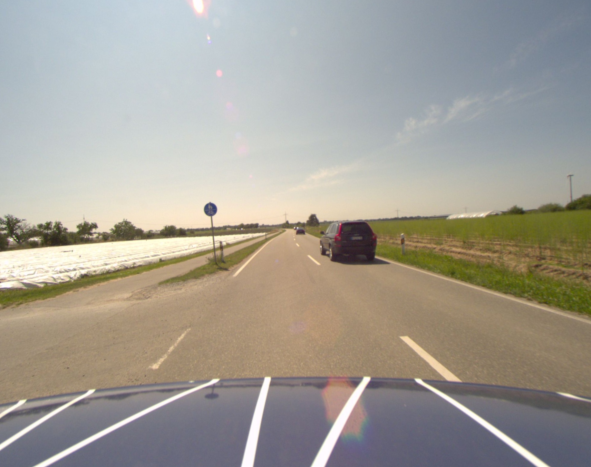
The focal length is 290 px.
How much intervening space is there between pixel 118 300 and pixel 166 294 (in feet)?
4.14

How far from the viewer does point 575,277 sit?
358 inches

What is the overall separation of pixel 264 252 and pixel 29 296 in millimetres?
12812

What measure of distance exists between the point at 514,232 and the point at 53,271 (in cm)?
2691

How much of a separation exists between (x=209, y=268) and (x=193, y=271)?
55.8 inches

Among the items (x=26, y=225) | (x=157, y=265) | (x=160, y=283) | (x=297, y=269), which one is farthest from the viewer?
(x=26, y=225)

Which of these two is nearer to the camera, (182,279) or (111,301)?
(111,301)

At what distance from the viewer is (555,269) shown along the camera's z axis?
10003 mm

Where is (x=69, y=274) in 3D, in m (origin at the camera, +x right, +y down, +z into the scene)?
(-12.49, 2.26, 15.06)

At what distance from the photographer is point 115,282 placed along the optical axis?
11.0m

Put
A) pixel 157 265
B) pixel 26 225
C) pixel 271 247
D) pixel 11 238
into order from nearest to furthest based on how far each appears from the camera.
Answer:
pixel 157 265, pixel 271 247, pixel 11 238, pixel 26 225

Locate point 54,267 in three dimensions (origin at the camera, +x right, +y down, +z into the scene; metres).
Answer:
(-16.81, 2.40, 18.88)

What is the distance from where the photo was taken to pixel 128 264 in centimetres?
1792

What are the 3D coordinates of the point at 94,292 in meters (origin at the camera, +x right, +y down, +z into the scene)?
(-6.56, 1.92, 8.95)

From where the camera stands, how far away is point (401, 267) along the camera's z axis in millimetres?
11629

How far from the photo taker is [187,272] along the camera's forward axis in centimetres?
1290

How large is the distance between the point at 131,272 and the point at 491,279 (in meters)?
16.1

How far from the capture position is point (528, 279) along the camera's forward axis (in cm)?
875

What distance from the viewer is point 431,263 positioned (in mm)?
11636

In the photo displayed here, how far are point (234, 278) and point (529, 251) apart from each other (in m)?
14.9

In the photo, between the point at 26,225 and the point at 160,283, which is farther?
the point at 26,225

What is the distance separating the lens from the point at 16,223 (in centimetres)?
6697
